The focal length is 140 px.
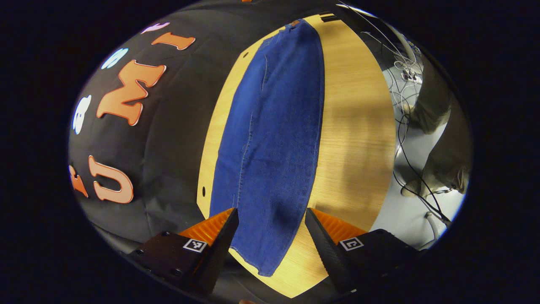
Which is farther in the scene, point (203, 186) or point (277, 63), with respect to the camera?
point (203, 186)

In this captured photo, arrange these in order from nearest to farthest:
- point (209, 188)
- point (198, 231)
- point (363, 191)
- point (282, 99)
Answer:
1. point (198, 231)
2. point (363, 191)
3. point (282, 99)
4. point (209, 188)

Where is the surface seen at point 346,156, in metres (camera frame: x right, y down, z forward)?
(0.099, 0.002, 0.155)

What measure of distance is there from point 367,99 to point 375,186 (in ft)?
0.43

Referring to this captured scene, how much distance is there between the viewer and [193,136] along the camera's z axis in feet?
2.21

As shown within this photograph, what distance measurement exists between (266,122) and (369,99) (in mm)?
218

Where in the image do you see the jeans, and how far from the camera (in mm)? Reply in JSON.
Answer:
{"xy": [270, 139], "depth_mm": 277}

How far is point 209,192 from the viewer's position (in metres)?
0.54

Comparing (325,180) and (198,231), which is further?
(325,180)

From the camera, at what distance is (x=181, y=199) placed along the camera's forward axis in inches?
25.25

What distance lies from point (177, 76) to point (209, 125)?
41.0cm

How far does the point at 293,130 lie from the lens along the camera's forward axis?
23.1 cm

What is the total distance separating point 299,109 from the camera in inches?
8.95

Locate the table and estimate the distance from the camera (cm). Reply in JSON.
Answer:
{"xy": [358, 126], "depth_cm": 14.6}

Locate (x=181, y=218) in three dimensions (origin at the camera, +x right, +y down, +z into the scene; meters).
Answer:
(-0.546, 0.441, 0.617)

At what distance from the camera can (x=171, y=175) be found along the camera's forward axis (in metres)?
0.60

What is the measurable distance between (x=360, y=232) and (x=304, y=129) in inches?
7.23

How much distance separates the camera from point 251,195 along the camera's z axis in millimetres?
296

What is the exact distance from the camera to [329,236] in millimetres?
83
